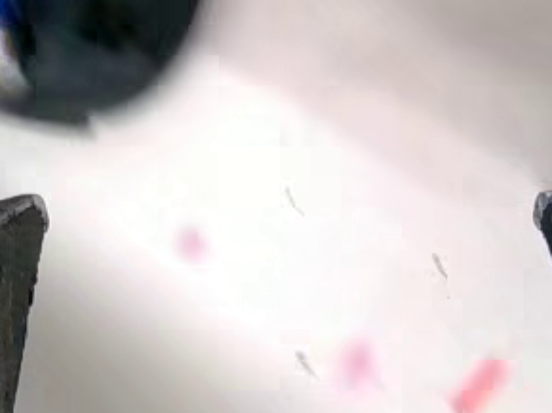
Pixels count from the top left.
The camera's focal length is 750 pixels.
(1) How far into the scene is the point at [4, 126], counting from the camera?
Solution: Close to 14.7 centimeters.
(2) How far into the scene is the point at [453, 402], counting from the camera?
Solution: Close to 12.3 centimeters.
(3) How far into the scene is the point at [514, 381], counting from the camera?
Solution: Close to 11.8 centimeters.
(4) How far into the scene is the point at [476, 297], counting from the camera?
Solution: Close to 11.9 centimeters.
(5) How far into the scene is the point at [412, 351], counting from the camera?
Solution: Close to 12.5 centimeters.
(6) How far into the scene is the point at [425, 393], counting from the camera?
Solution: Close to 12.5 centimeters.
